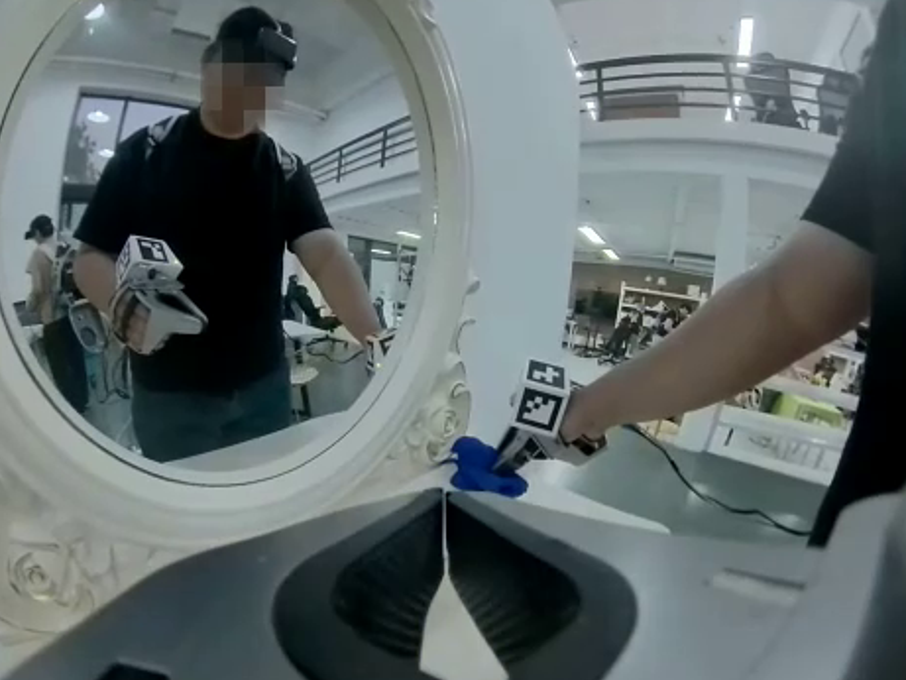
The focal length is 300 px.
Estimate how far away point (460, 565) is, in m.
0.094
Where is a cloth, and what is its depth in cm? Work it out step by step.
Pixel: (484, 466)
Edges: (452, 461), (515, 470)
Size in pixels = sqrt((515 - 452)**2 + (470 - 461)**2) = 64 px
Real size ~ 10.6 cm
Depth = focal length * real size / size in pixels = 300 * 10.6 / 64 = 49.7 cm
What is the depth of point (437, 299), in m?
0.421
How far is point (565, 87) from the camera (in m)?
0.767
